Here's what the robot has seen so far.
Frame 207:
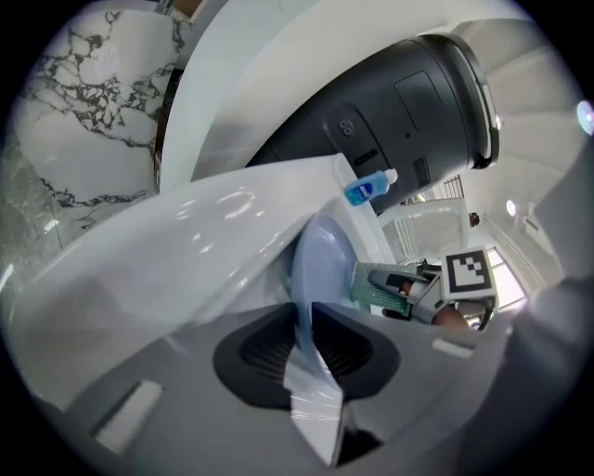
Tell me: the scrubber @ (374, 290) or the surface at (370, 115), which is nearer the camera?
scrubber @ (374, 290)
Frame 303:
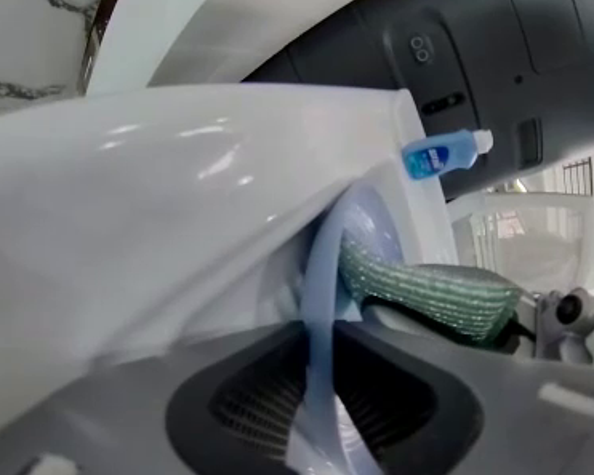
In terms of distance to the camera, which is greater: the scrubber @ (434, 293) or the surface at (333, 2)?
surface at (333, 2)
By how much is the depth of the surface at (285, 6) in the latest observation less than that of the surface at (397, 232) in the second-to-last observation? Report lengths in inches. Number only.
16.9
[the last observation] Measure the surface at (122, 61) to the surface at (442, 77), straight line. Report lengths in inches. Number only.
23.4
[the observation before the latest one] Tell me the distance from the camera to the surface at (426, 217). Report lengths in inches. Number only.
22.0
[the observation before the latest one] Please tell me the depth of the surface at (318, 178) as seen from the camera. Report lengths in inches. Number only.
7.6
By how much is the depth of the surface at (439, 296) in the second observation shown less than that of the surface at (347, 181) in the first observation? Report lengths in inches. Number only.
7.8
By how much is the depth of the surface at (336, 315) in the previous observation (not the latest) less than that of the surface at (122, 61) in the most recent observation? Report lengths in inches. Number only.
9.2
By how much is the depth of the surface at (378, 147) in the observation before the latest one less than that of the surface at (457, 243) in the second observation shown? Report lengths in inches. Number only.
13.8
